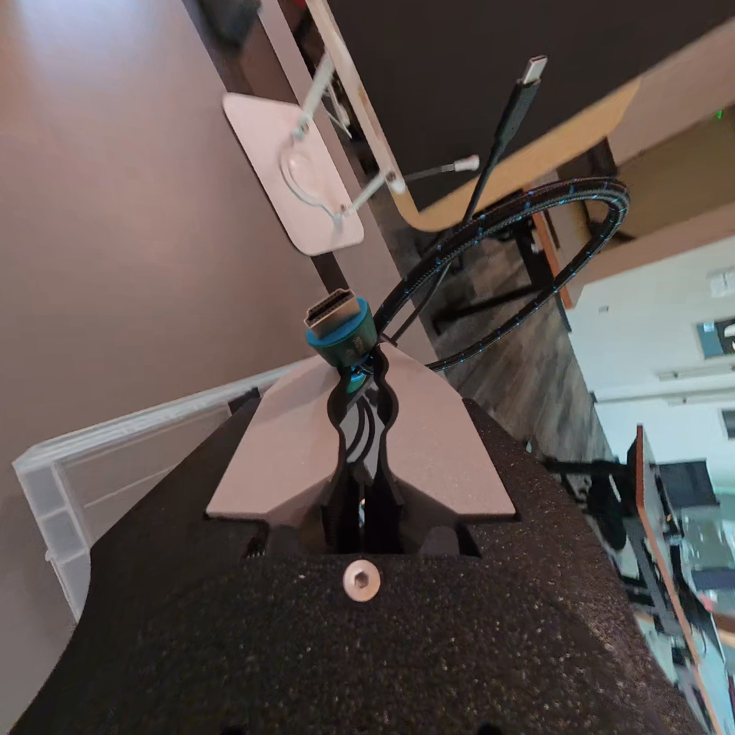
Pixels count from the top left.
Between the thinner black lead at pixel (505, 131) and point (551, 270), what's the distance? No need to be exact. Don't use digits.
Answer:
Fifty-seven inches
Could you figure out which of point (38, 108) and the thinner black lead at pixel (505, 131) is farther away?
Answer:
Point (38, 108)
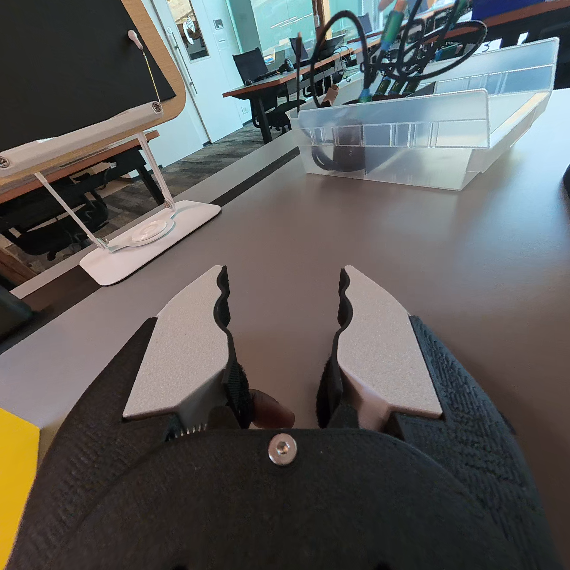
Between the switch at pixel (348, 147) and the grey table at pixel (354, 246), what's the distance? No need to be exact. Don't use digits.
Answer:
Seven inches
